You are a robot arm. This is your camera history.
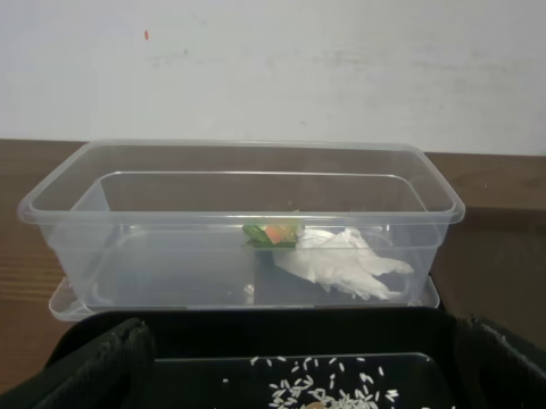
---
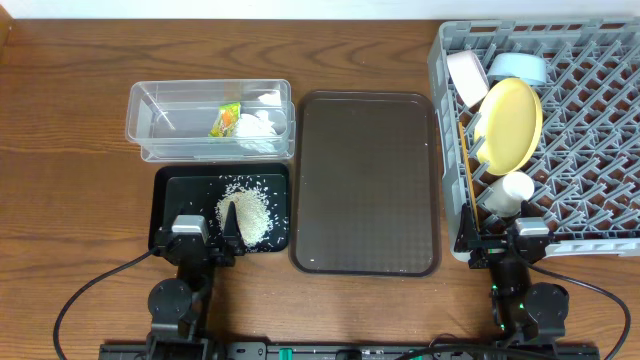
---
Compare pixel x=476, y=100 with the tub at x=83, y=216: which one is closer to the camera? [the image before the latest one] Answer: tub at x=83, y=216
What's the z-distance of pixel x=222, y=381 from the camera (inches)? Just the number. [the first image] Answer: 10
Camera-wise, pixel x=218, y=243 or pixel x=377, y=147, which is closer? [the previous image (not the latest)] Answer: pixel x=218, y=243
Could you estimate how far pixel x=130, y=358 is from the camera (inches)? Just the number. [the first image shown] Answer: 4
